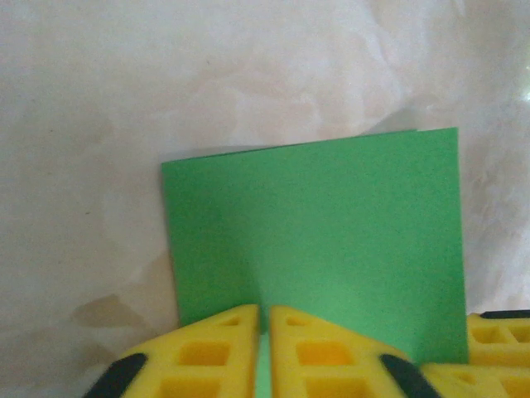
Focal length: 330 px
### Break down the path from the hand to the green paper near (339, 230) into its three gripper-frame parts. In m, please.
right by 0.022; up by 0.024; forward by 0.011

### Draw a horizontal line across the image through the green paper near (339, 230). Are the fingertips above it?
no

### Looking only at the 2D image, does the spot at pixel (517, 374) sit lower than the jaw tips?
yes

